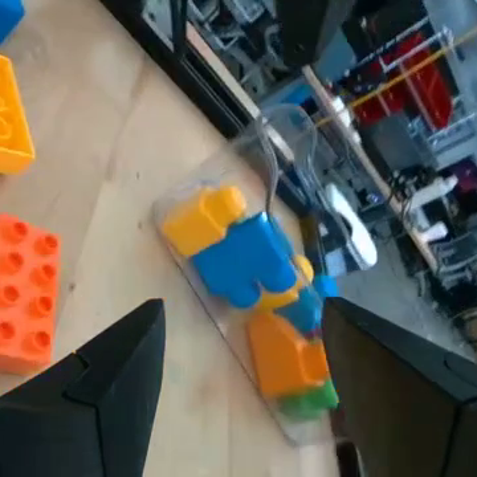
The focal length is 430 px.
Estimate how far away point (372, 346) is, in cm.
7.8
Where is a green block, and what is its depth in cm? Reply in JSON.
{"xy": [302, 406], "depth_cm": 33.2}
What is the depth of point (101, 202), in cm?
28.2
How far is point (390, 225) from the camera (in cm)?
319.9
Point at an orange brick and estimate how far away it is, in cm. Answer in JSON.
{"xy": [11, 304], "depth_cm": 17.3}
